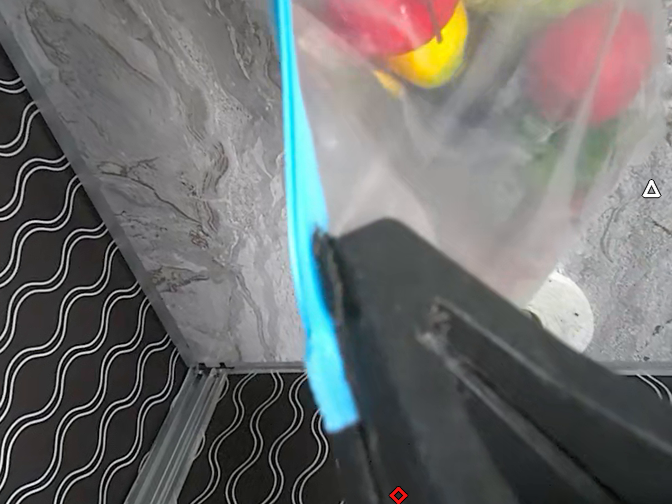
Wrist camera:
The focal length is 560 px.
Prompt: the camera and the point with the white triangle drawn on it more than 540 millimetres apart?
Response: no

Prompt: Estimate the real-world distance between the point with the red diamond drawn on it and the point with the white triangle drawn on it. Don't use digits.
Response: four hundred nineteen millimetres

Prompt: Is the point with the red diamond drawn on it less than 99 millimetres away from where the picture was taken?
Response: yes

